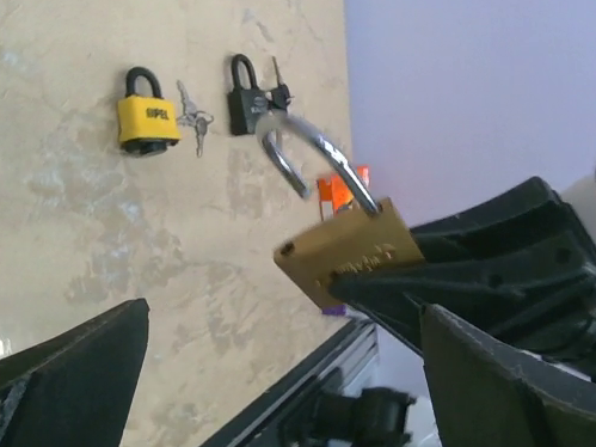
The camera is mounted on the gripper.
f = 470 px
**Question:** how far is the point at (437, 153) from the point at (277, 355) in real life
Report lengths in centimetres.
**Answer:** About 46.5cm, straight-line.

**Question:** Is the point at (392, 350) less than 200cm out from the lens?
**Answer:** yes

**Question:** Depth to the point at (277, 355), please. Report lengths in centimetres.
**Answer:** Around 59.5cm.

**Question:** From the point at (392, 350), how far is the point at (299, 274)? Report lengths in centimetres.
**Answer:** 75.0cm or so.

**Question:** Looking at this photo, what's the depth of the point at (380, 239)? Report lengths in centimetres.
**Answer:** It's roughly 22.3cm from the lens.

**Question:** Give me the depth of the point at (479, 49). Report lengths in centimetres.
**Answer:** It's about 77.9cm away.

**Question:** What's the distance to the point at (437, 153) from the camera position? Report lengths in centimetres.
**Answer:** 82.8cm.

